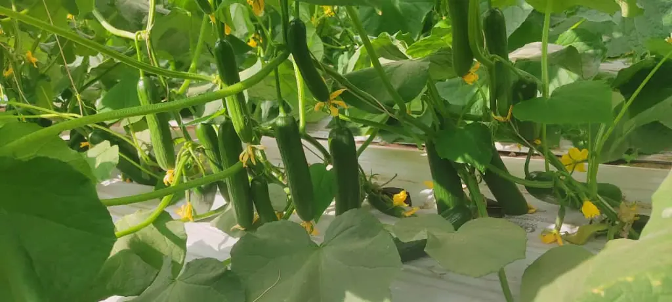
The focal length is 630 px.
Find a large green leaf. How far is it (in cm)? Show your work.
Pixel: (477, 246)
Edges: (424, 250), (527, 239)
Apparent span = √((527 - 424)² + (250 - 239)²) = 104 px
Real span ≈ 12.4 cm
Distance from the camera = focal length × real span / apparent span = 630 × 12.4 / 104 = 75.1 cm
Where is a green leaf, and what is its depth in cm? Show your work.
Pixel: (569, 105)
Edges: (513, 113), (611, 99)
Apparent span = √((611 - 513)² + (113 - 99)²) = 99 px
Real span ≈ 12.4 cm
Distance from the camera = focal length × real span / apparent span = 630 × 12.4 / 99 = 78.9 cm
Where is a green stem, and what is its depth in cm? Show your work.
Pixel: (174, 188)
Edges: (103, 203), (241, 167)
Apparent span = √((241 - 103)² + (203 - 167)²) = 143 px
Real span ≈ 18.7 cm
Distance from the camera = focal length × real span / apparent span = 630 × 18.7 / 143 = 82.4 cm
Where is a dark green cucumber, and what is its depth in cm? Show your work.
Pixel: (237, 179)
Edges: (224, 119), (247, 227)
Apparent span = √((247 - 224)² + (227 - 119)²) = 110 px
Real span ≈ 16.4 cm
Distance from the camera = focal length × real span / apparent span = 630 × 16.4 / 110 = 93.9 cm
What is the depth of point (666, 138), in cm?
98.5
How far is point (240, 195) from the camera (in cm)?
94.6
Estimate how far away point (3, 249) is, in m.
0.615
